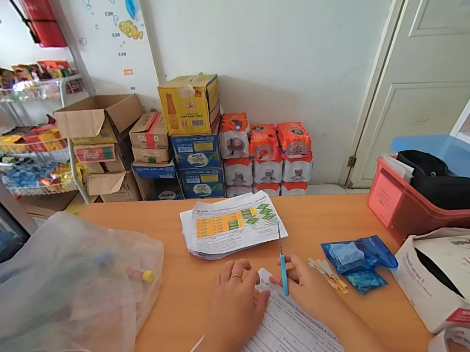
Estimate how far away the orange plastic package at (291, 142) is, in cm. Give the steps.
Edges: (293, 121), (293, 158)
Physical span ≈ 25.9 cm
Apparent span = 158 − 121 = 37 px
Focal length ≈ 200 px
Distance from the camera = focal length × physical span / apparent span = 200 × 25.9 / 37 = 140.0 cm
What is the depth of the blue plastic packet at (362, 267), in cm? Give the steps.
Edges: (333, 242), (368, 292)
Physical span ≈ 12.2 cm
Apparent span = √((368 − 333)² + (292 − 242)²) = 61 px
Distance from the camera = focal length × physical span / apparent span = 200 × 12.2 / 61 = 40.0 cm
